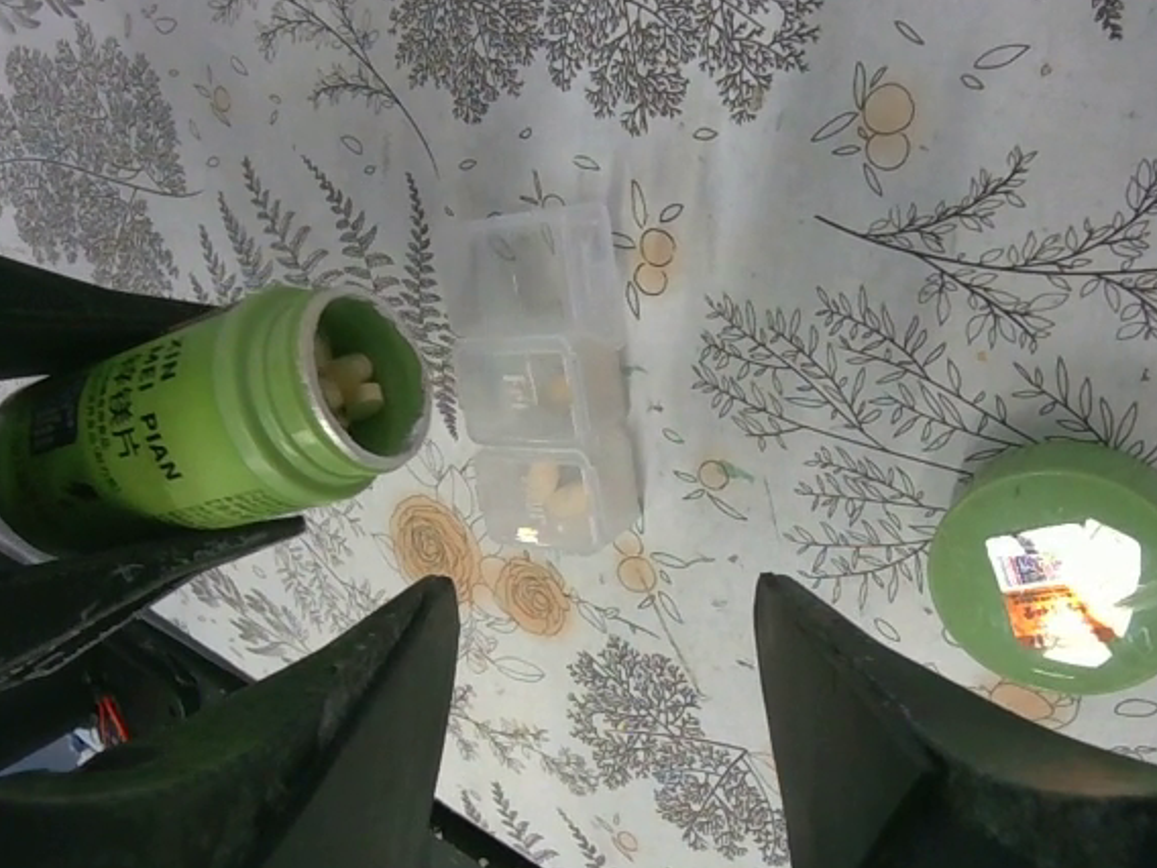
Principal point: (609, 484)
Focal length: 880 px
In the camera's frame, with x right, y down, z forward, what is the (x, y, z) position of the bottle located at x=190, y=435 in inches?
[-3.4, -0.4, 7.2]
